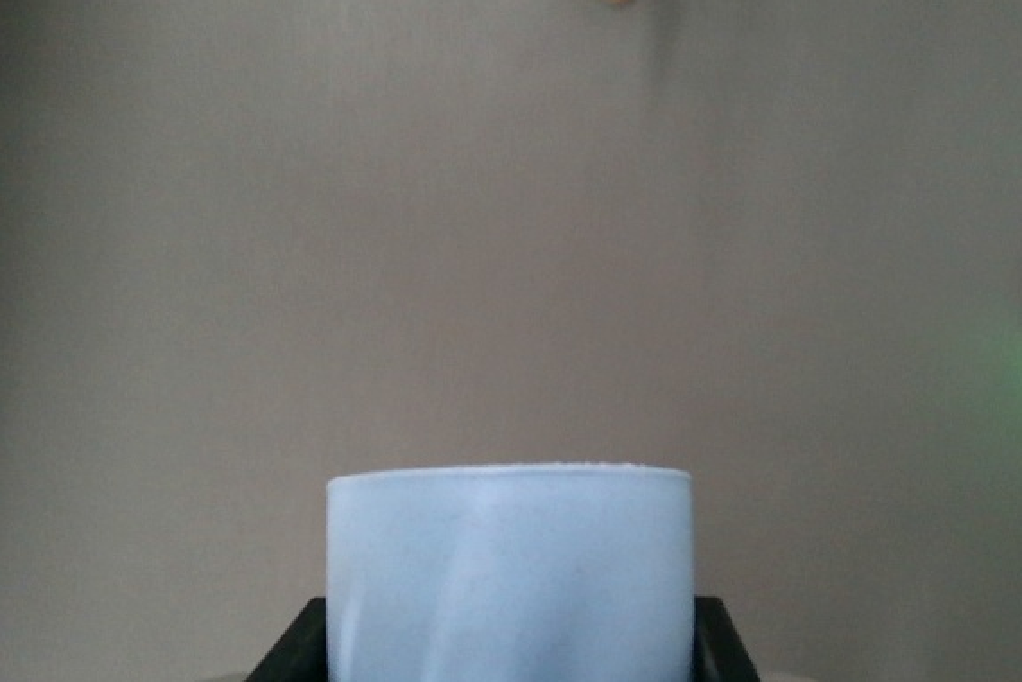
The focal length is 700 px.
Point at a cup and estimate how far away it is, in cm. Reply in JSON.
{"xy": [513, 600], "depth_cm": 10.6}
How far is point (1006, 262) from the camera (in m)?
0.504
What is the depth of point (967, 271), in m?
0.505
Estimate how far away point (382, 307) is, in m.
0.506
